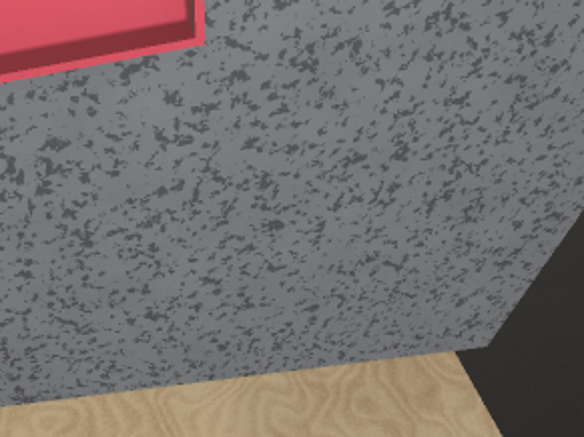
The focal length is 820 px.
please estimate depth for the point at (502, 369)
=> 2761 millimeters
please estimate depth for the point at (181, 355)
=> 665 millimeters
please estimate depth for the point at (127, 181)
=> 506 millimeters
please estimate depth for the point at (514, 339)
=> 2631 millimeters
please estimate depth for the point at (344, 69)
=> 503 millimeters
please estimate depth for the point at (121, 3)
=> 414 millimeters
